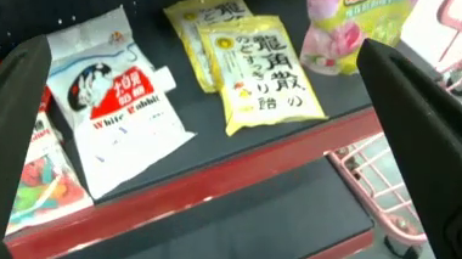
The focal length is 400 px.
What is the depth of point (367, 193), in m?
0.849
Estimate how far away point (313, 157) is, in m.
0.529
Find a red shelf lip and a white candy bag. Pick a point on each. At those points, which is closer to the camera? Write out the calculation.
Red shelf lip: at (46, 242), depth ~ 42.7 cm
White candy bag: at (111, 99), depth ~ 48.6 cm
Compare the depths: 42.7 < 48.6
Closer to the camera: red shelf lip
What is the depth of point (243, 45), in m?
0.568
